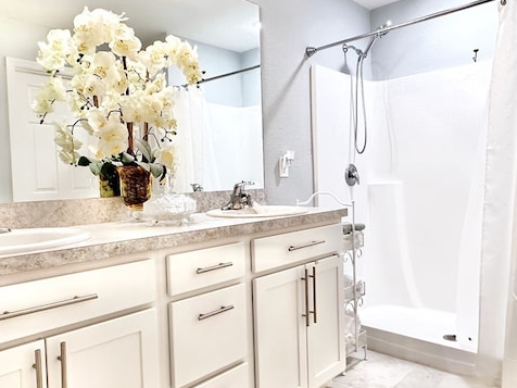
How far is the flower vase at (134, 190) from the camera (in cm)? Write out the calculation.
Endpoints: (134, 164), (134, 210)
Real size ≈ 16.8 cm
Apparent size = 210 − 164 = 46 px
Focal length ≈ 380 px
Distance = focal length × real size ÷ apparent size = 380 × 16.8 ÷ 46 = 138.8 cm
